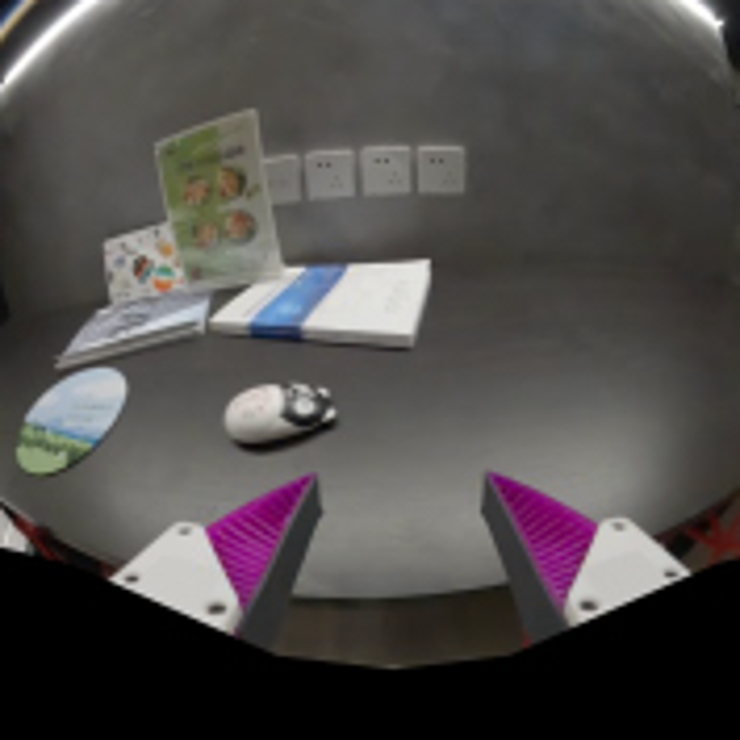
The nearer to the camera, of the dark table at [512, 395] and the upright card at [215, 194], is the dark table.
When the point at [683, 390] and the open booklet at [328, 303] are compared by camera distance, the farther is the open booklet at [328, 303].
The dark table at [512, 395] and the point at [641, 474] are 159 mm apart.
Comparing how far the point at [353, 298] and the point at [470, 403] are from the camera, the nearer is the point at [470, 403].
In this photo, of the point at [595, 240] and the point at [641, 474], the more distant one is the point at [595, 240].
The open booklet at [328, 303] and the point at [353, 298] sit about 37 mm from each other.
